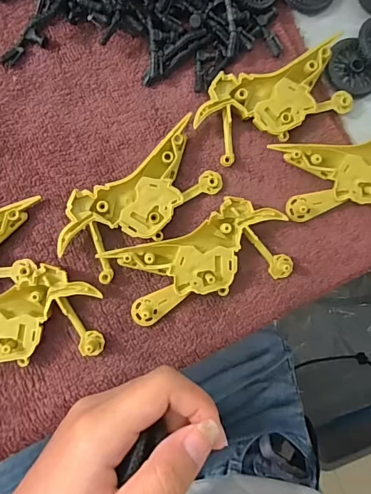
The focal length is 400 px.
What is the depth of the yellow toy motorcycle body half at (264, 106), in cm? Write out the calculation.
Opposite edges: (192, 125), (327, 63)
True size ≈ 9.2 cm
Size in pixels = √((327 − 192)² + (125 − 63)²) = 149 px
Distance from the camera = focal length × true size / size in pixels = 400 × 9.2 / 149 = 24.7 cm
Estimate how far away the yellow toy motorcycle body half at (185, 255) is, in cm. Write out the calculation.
Opposite edges: (126, 267), (282, 213)
True size ≈ 9.7 cm
Size in pixels = √((282 − 126)² + (267 − 213)²) = 165 px
Distance from the camera = focal length × true size / size in pixels = 400 × 9.7 / 165 = 23.5 cm
